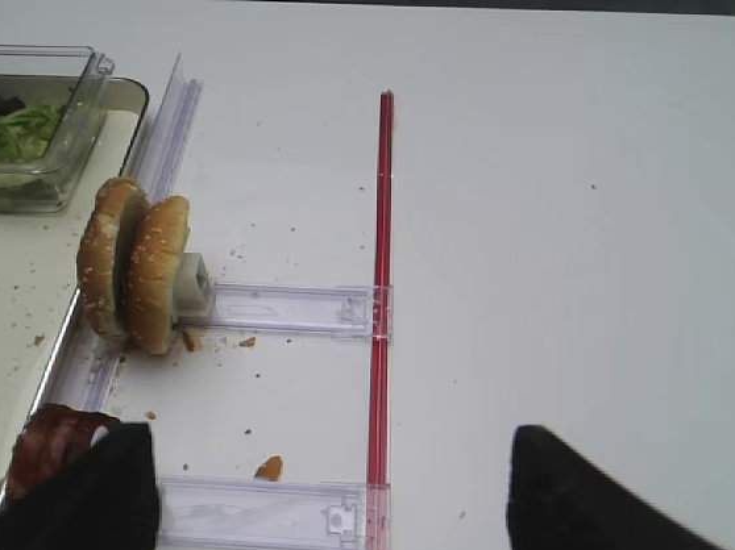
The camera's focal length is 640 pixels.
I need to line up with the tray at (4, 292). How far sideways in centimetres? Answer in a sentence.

To be in line with the tray at (4, 292), the fingertips should slide 21.1 centimetres left.

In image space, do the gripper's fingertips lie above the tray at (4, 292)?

No.

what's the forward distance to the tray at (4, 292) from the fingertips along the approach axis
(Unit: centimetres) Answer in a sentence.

Along the gripper's pointing direction, the tray at (4, 292) lies ahead of the fingertips by 29.3 centimetres.

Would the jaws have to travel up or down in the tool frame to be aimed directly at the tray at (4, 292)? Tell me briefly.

Go down.

